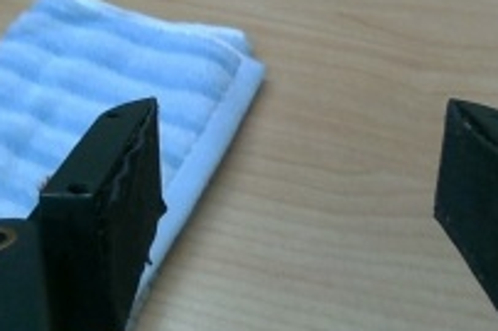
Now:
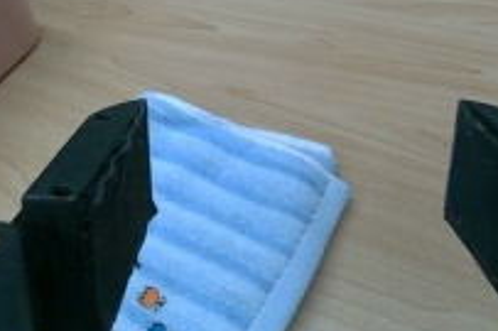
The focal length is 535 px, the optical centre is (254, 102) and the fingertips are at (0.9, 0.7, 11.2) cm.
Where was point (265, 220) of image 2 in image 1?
[174, 102]
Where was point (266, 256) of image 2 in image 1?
[174, 134]
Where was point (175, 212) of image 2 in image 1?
[79, 104]
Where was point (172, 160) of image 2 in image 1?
[76, 55]
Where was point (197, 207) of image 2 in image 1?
[102, 97]
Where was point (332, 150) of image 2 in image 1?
[246, 35]
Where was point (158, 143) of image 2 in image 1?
[60, 42]
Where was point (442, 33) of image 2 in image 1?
out of view
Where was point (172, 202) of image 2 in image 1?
[76, 94]
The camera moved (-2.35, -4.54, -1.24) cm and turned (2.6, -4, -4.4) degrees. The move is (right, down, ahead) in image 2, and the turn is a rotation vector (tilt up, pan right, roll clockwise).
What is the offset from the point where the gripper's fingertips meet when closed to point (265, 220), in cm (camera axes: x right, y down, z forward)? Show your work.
In image 1: (174, 102)
Lens distortion: small
Without the rotation = (174, 102) rotated by (-2.6, 4, 4.4) degrees = (211, 122)
Shift in y = 122 - 220 = -98 px
Pixels from centre = 122 - 102 = 20 px
Depth = (focal length * move down - pixels from centre * move ahead) / shift = (535 * (-4.54) - 20 * (-1.24)) / (-98) = (-2428.9 - (-24.8)) / (-98) = -2404.1 / (-98) = 24.5 cm
Right of the camera = (x - centre x) * depth / focal length = (265 - 254) * 24.5 / 535 = 0.5 cm
Down from the camera = (y - centre y) * depth / focal length = (220 - 102) * 24.5 / 535 = 5.4 cm
Offset = (right, down, depth) - fingertips = (0.5, 5.4, 24.5) - (0.9, 0.7, 11.2) = (-0.4, 4.7, 13.3) cm
If I closed now, would that point be between the fingertips? no
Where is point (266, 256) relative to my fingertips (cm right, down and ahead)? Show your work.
In image 1: (174, 134)
Lens distortion: small
Without the rotation = (174, 134) rotated by (-2.6, 4, 4.4) degrees = (208, 153)
Shift in y = 153 - 256 = -103 px
Pixels from centre = 153 - 102 = 51 px
Depth = (focal length * move down - pixels from centre * move ahead) / shift = (535 * (-4.54) - 51 * (-1.24)) / (-103) = (-2428.9 - (-63.24)) / (-103) = -2365.66 / (-103) = 23.0 cm
Right of the camera = (x - centre x) * depth / focal length = (266 - 254) * 23.0 / 535 = 0.5 cm
Down from the camera = (y - centre y) * depth / focal length = (256 - 102) * 23.0 / 535 = 6.6 cm
Offset = (right, down, depth) - fingertips = (0.5, 6.6, 23.0) - (0.9, 0.7, 11.2) = (-0.4, 5.9, 11.8) cm
If I closed now, would that point be between the fingertips? no
